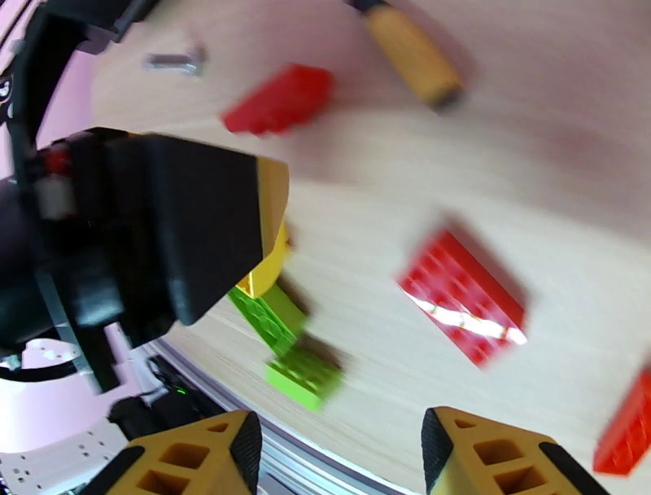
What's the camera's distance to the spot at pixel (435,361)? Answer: 187mm
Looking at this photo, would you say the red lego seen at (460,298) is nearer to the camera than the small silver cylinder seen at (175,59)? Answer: Yep
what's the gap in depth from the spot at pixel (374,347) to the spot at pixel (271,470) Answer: 160mm
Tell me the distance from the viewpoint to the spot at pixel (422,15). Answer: 130mm
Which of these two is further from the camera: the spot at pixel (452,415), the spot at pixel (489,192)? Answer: The spot at pixel (489,192)
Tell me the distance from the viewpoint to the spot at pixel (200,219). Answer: 90mm
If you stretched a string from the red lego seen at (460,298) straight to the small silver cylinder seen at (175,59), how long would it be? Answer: 251mm
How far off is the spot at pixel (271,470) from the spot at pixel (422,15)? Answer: 476mm
